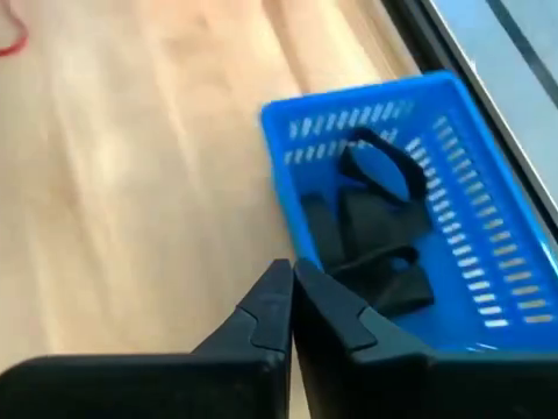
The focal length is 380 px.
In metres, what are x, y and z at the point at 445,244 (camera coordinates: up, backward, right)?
(-0.021, -0.227, 0.098)

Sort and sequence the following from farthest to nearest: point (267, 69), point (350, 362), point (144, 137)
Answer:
point (267, 69) → point (144, 137) → point (350, 362)

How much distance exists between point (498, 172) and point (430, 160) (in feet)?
0.131

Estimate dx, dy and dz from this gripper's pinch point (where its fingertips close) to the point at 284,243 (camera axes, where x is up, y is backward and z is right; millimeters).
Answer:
(-1, -110, -2)

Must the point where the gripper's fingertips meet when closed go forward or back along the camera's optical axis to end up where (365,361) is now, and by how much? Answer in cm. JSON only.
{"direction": "back", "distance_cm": 5.4}

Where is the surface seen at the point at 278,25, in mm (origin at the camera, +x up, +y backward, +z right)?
(135, -275, -1)

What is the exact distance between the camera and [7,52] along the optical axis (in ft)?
0.744

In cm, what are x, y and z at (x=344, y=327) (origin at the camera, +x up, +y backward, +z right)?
(-2.0, -6.6, 1.1)

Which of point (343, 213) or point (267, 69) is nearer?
point (343, 213)

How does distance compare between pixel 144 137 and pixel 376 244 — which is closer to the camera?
pixel 376 244

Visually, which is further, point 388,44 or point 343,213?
point 388,44

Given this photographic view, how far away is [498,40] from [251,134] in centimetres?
161.6

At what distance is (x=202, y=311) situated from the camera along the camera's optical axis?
19.8cm

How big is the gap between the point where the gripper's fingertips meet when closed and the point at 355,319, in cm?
4.1

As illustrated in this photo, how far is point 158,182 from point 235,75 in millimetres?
92

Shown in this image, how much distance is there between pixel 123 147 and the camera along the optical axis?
0.221 metres

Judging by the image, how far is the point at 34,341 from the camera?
0.178 m

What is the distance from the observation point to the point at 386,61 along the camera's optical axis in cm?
28.1

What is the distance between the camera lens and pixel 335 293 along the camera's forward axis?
3.20 inches

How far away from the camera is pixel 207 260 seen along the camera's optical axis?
20.8 centimetres

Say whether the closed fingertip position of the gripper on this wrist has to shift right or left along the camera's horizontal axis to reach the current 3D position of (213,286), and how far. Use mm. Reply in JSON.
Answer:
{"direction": "left", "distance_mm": 41}

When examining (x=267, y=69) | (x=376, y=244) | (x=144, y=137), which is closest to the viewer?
(x=376, y=244)

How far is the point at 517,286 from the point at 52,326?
9.25 inches

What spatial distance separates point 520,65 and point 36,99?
168.0cm

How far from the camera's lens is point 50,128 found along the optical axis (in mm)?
216

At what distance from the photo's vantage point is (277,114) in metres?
0.180

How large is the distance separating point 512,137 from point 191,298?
0.751ft
